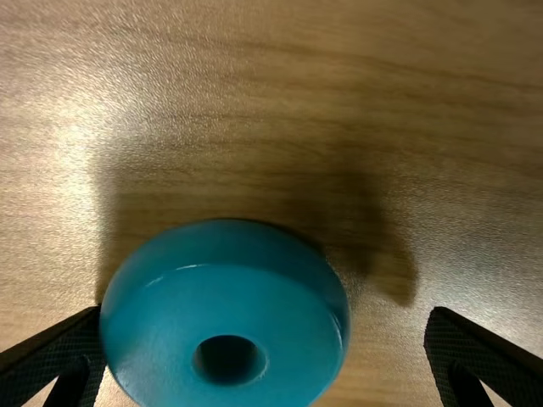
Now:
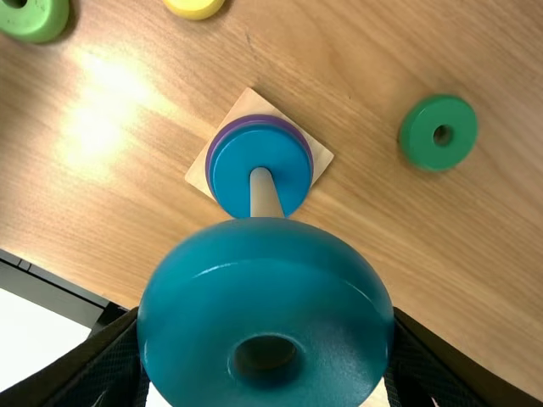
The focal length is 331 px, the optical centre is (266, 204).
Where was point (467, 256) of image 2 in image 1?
out of view
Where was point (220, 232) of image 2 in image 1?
moved
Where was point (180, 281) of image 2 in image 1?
moved
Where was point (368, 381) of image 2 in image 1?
moved
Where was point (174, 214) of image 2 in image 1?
out of view
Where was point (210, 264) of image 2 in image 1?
moved
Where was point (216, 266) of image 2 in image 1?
moved
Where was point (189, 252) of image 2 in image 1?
moved
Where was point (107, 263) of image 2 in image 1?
out of view
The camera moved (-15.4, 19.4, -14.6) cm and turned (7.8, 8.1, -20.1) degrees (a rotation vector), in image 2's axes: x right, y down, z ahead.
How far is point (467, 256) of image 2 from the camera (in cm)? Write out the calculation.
Same point in image 1: out of view, so can't triangulate
Depth ≈ 30.7 cm
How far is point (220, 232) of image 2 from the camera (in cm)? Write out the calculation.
Same point in image 1: it moved, so can't triangulate
Depth ≈ 8.0 cm
